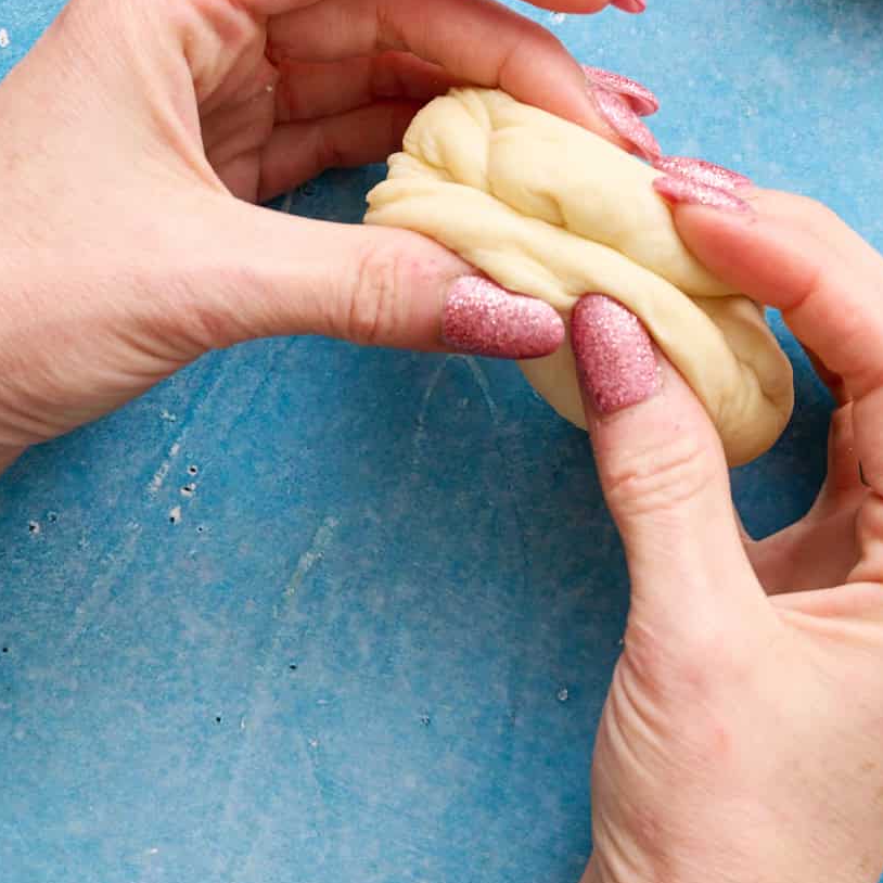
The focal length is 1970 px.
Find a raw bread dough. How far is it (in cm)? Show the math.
Position in the image: (580, 248)
Endpoints: (416, 119), (786, 408)
Span in the image = √((786 − 416)² + (408 − 119)²) = 469 px
True span ≈ 6.7 cm
Distance = focal length × true span ÷ span in the image = 1970 × 6.7 ÷ 469 = 28.1 cm
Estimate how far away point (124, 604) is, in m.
0.318
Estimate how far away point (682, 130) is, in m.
0.332
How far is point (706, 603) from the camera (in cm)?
26.1
